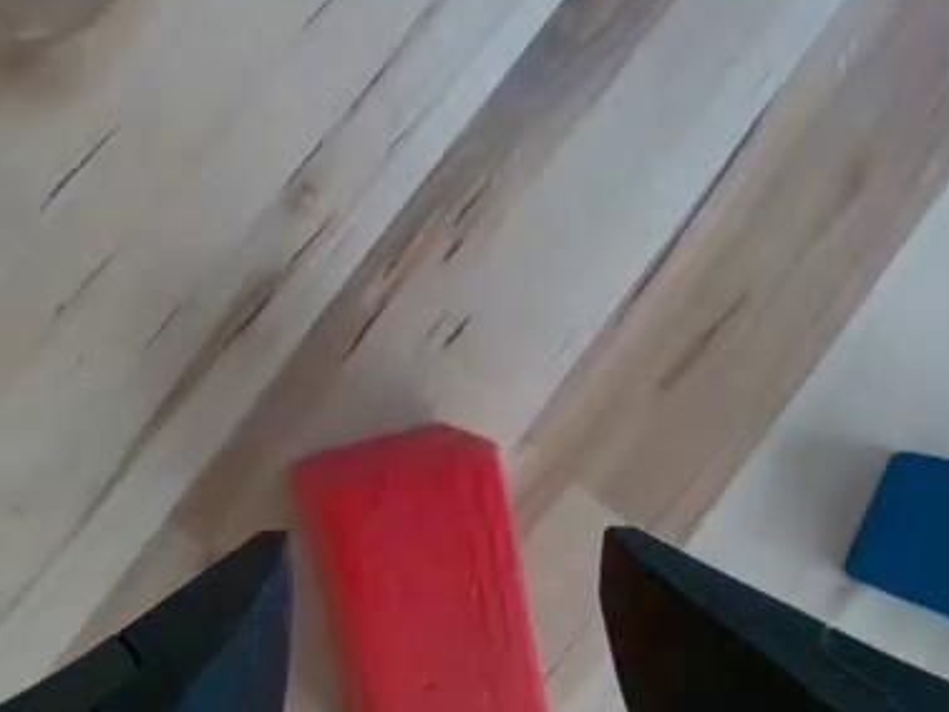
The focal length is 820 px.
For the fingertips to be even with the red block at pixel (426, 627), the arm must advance 0.9 centimetres.
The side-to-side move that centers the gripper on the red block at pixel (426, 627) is 0.3 centimetres left.
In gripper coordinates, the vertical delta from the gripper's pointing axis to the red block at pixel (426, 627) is 1.7 centimetres down.
